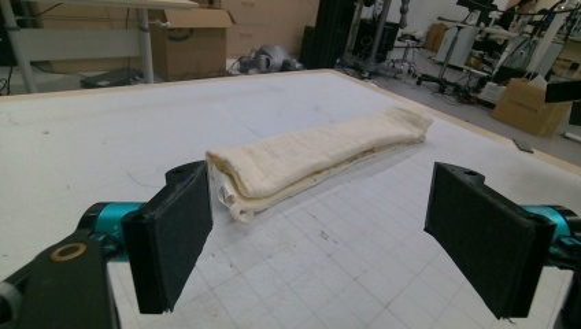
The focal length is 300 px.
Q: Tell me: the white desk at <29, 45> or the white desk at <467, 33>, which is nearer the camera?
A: the white desk at <29, 45>
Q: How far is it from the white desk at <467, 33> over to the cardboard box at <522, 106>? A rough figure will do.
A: 141 cm
